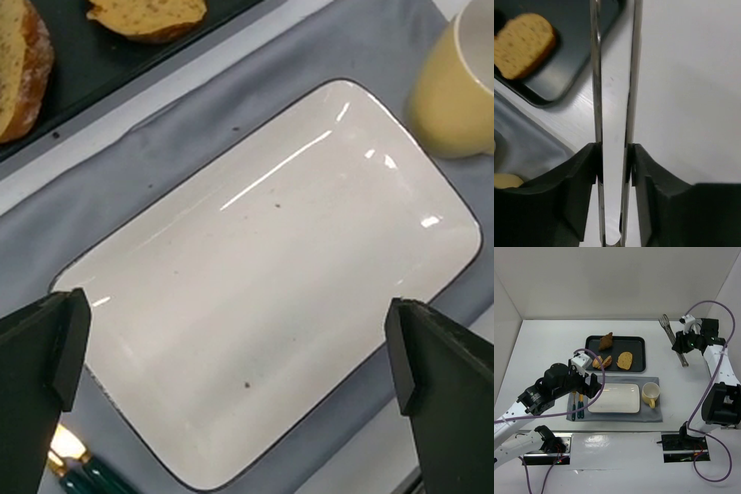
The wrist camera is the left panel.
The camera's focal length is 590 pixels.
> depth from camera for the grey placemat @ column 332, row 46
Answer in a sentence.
The camera is 42.2 centimetres from the grey placemat @ column 332, row 46.
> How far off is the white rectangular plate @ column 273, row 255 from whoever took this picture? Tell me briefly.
Roughly 37.6 centimetres from the viewpoint.
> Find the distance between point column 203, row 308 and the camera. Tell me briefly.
Close to 36.1 centimetres.
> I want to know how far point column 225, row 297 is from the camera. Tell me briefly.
36.5 centimetres or so.
